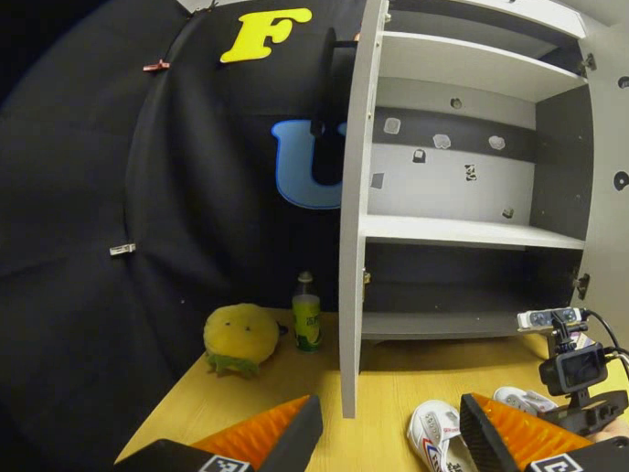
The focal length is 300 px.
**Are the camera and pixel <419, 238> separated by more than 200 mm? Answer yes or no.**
Yes.

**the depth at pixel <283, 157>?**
Approximately 82.4 cm.

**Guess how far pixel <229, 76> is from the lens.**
Approximately 81.7 cm.

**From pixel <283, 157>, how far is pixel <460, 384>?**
Approximately 78.7 cm.

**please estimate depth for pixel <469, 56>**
Approximately 46.3 cm.

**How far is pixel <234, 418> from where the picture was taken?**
Approximately 40.0 cm.

